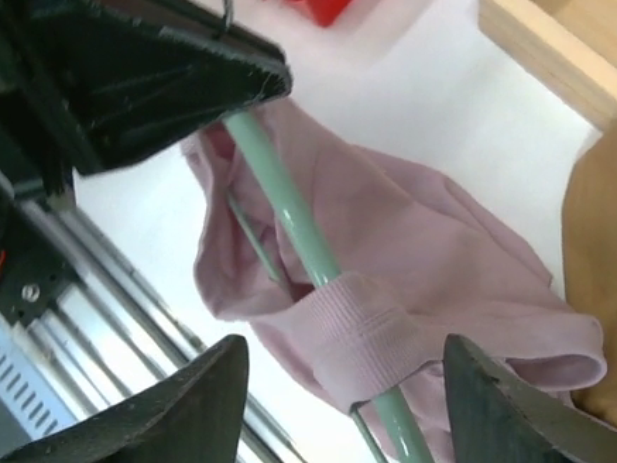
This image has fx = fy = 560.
The depth at pixel column 215, row 259 is 16 inches.
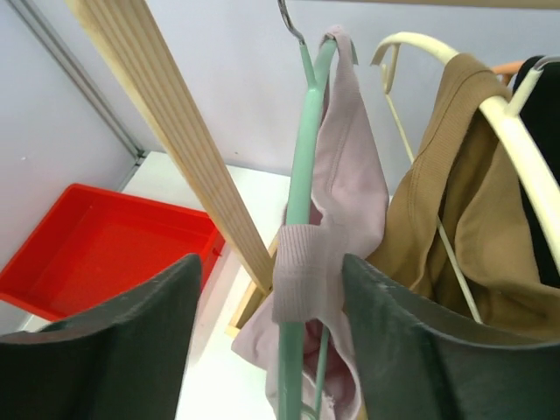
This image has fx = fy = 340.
The depth at pixel column 171, row 211 is 29 inches.
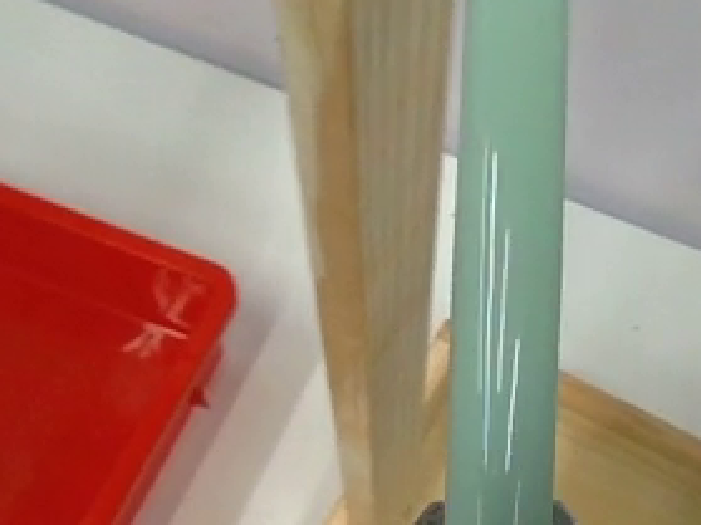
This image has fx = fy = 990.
The depth at pixel column 48, row 337 is 25 inches.
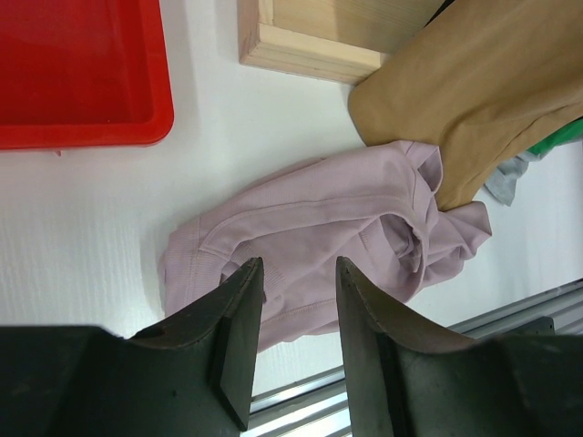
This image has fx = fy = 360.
The depth at pixel column 483, row 44 is 13 inches.
